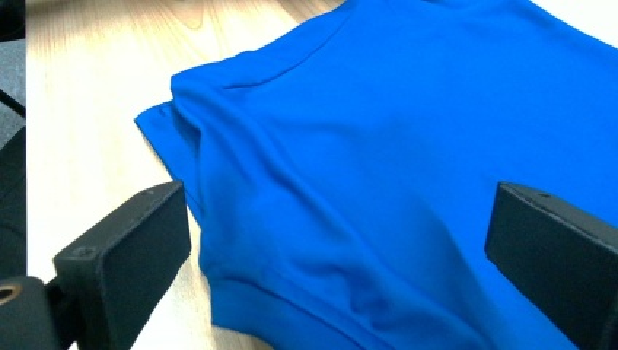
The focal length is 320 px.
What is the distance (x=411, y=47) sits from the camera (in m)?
0.170

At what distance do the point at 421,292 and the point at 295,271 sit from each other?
0.141 ft

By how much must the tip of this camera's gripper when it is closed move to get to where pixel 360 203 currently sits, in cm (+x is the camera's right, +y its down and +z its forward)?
(1.1, 0.5, 1.0)

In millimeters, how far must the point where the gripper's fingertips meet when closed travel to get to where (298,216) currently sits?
18

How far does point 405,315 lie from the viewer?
0.101 m

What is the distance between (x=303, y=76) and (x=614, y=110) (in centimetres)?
14.3

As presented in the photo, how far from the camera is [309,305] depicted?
10.4 cm

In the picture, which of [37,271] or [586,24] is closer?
[37,271]

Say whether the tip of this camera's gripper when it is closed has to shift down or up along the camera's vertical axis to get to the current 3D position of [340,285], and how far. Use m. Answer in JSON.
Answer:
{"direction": "down", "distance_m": 0.031}

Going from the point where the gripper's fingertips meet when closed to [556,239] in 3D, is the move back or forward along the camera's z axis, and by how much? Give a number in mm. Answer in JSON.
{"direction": "back", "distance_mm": 47}

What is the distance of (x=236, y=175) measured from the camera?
13.0 centimetres

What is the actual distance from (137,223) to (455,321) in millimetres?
95

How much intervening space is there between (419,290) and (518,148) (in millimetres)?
78

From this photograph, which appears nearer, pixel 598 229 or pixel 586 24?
pixel 598 229

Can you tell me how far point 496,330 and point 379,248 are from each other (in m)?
0.042

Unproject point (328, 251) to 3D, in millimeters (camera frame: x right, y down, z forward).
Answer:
(7, 27, 113)

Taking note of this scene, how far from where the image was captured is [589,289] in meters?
0.060

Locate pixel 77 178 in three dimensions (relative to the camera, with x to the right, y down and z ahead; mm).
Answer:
(-102, 2, 139)

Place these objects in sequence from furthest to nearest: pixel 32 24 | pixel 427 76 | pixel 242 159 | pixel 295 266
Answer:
pixel 32 24
pixel 427 76
pixel 242 159
pixel 295 266

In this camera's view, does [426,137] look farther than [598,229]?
Yes

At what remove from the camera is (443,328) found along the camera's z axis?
0.321 ft

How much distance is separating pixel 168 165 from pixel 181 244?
0.063 metres

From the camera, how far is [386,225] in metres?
0.118

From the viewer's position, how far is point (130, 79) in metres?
0.172

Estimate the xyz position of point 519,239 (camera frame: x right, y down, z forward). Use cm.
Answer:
(5.0, 1.6, 7.5)

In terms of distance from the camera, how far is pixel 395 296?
0.340ft

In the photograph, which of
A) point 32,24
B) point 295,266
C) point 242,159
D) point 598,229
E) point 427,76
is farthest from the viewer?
point 32,24
